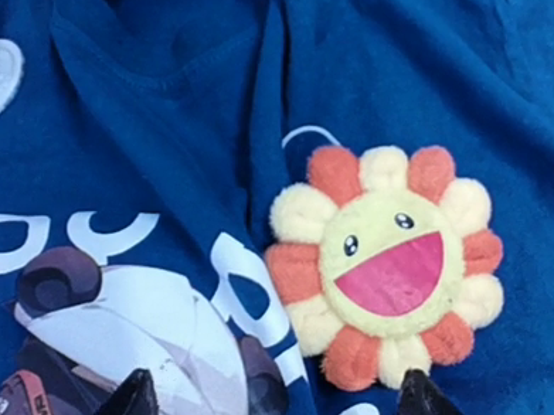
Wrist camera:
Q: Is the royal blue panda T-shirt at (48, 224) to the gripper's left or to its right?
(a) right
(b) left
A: (b) left
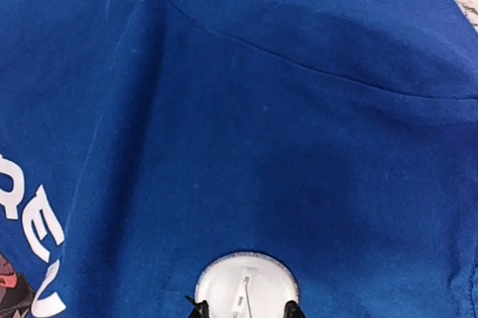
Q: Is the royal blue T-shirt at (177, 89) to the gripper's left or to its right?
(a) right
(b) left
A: (b) left
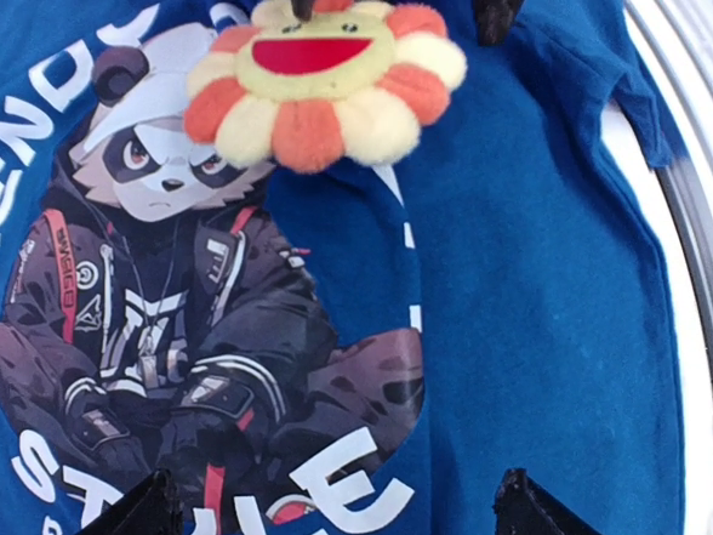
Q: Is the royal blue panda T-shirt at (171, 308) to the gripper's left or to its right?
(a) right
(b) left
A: (b) left
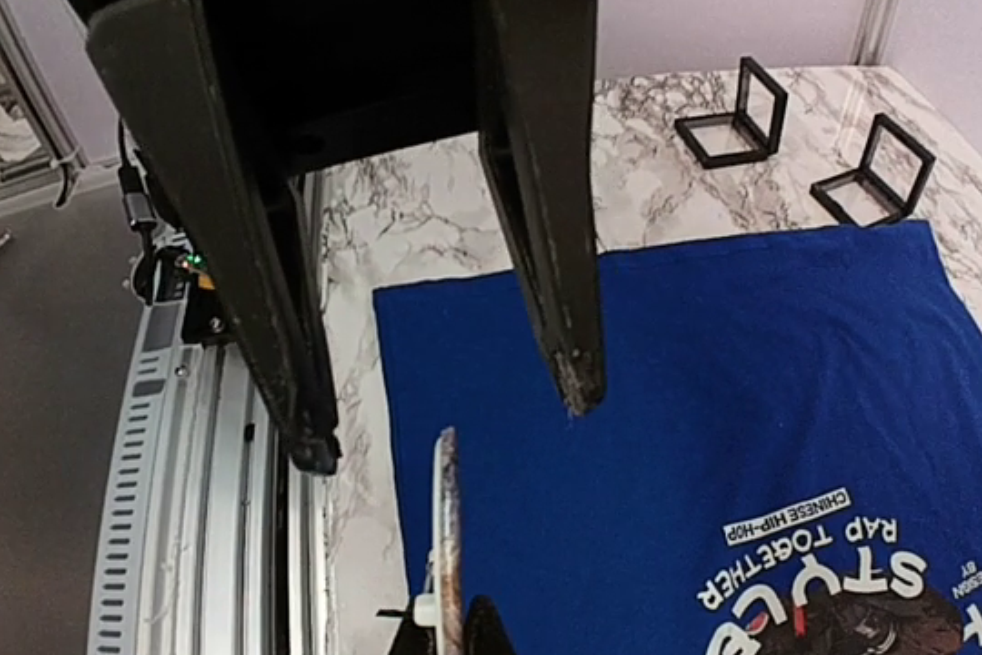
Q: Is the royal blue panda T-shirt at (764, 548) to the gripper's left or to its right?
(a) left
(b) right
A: (b) right
